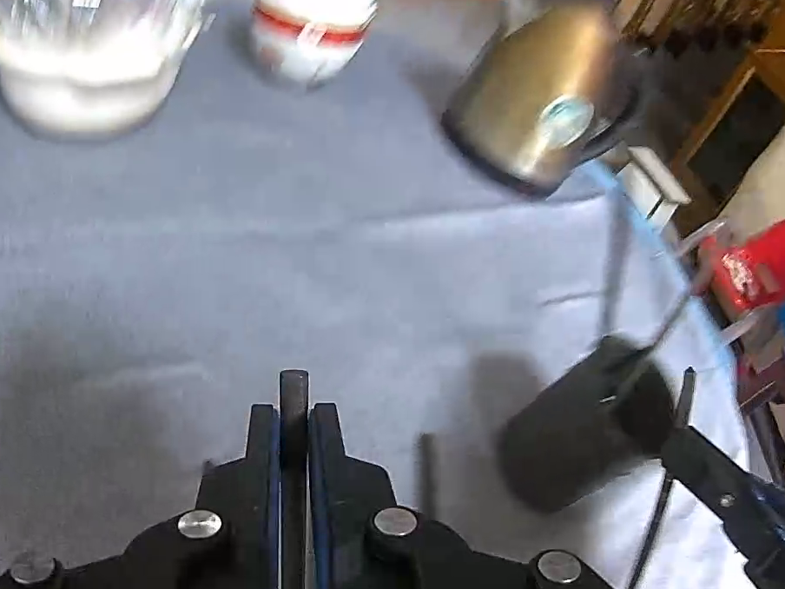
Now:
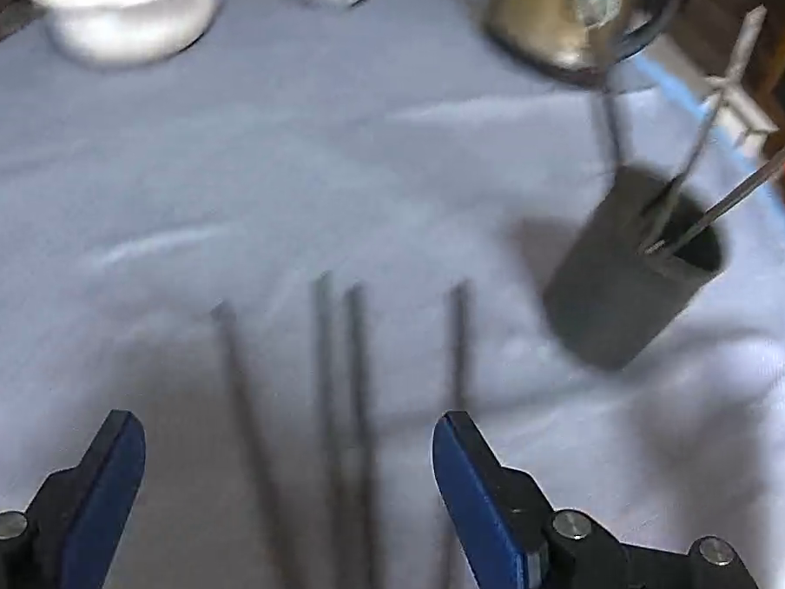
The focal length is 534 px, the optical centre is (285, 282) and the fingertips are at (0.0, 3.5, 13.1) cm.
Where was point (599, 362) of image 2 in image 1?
[542, 506]
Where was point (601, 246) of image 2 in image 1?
[563, 403]
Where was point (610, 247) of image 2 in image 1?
[571, 405]
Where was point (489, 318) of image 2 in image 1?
[451, 472]
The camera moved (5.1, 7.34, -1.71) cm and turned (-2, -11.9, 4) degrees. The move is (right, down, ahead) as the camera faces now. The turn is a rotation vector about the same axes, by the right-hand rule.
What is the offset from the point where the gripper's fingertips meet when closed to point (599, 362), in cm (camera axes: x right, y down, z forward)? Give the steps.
Same point in image 1: (542, 506)
Lens distortion: too large to triangulate
Estimated depth ≈ 27.1 cm
Right of the camera ≈ 18.4 cm
Down from the camera ≈ 4.7 cm
From the fingertips = (right, down, depth) - fingertips = (18.4, 4.7, 27.1) - (0.0, 3.5, 13.1) = (18.4, 1.2, 14.0) cm
Would closing now pinch that exact spot? no
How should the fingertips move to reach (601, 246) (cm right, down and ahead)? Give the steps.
Same point in image 1: (563, 403)
Lens distortion: too large to triangulate
Estimated depth ≈ 23.6 cm
Right of the camera ≈ 16.0 cm
Down from the camera ≈ -1.8 cm
From the fingertips = (right, down, depth) - fingertips = (16.0, -1.8, 23.6) - (0.0, 3.5, 13.1) = (16.0, -5.3, 10.5) cm
Would closing now pinch that exact spot? no
